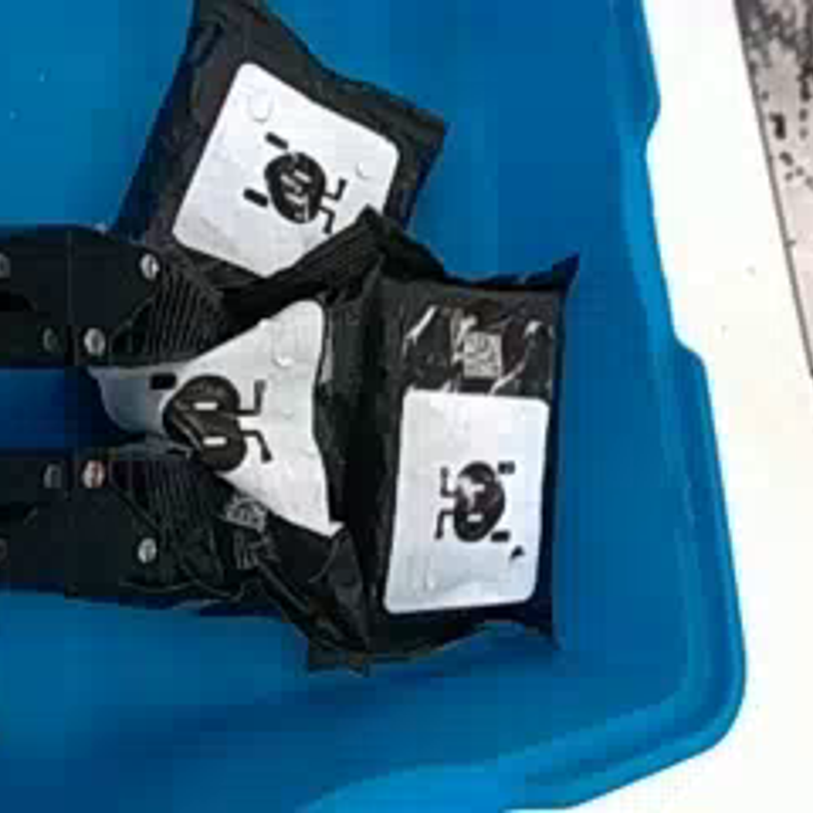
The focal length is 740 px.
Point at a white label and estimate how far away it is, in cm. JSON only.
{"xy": [296, 167], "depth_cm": 22.2}
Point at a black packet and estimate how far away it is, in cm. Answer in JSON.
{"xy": [248, 188], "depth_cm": 21.4}
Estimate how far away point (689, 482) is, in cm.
23.2
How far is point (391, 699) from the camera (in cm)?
22.5
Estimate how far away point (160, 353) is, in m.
0.169
